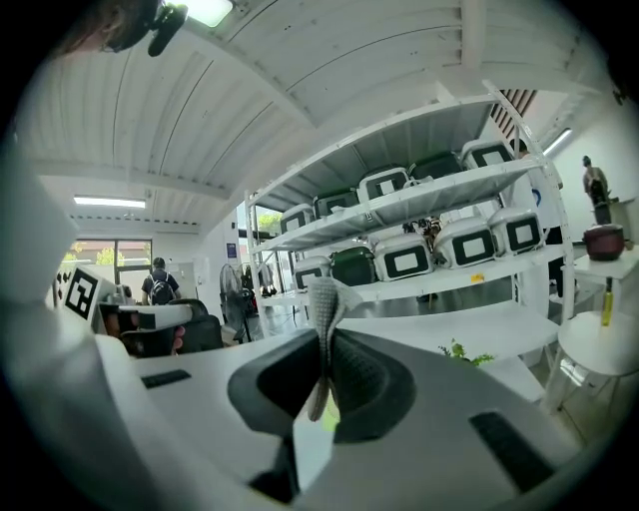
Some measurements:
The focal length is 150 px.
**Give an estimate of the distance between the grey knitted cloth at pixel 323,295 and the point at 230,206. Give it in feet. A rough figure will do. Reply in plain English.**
Close to 11 feet.

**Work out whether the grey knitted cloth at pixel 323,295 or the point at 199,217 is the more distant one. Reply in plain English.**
The point at 199,217 lies farther out.

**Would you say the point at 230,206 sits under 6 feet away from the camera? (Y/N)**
N

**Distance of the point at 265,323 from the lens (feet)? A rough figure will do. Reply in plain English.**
4 feet, roughly.

